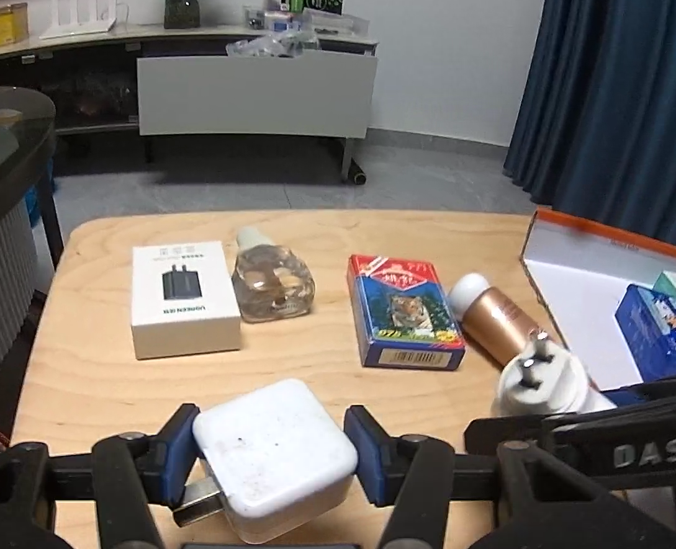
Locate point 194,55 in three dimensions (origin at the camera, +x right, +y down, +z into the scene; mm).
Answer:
(-359, -588, 1087)

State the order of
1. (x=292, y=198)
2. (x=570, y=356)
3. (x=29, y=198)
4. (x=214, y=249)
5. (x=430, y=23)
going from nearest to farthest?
(x=570, y=356) → (x=214, y=249) → (x=29, y=198) → (x=292, y=198) → (x=430, y=23)

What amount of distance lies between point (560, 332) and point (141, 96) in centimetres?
107.6

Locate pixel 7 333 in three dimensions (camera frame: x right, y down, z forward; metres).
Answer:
(-0.341, 0.057, 0.390)

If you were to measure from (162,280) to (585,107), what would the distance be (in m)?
1.591

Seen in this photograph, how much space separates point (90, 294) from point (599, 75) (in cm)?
158.1

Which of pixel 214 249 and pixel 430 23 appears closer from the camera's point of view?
pixel 214 249

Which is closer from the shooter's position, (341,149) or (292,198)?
(292,198)

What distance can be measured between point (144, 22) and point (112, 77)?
32.6cm

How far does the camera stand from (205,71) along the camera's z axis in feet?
3.418

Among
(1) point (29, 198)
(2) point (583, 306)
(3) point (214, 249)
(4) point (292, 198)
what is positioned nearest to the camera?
(3) point (214, 249)

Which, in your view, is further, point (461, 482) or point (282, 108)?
point (282, 108)

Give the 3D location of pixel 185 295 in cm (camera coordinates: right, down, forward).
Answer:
(-8.3, 1.1, 24.3)

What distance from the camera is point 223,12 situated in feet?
4.459

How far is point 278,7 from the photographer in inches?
53.20

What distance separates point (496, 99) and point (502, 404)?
1.864m

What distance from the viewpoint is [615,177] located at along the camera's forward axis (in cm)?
132.2

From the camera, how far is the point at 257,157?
58.62 inches

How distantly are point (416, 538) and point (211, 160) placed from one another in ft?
4.876

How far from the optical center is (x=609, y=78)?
1207 millimetres

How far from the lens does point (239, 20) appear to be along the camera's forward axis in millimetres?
1304

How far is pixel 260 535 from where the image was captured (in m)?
0.114

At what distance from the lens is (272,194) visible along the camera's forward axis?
4.232ft
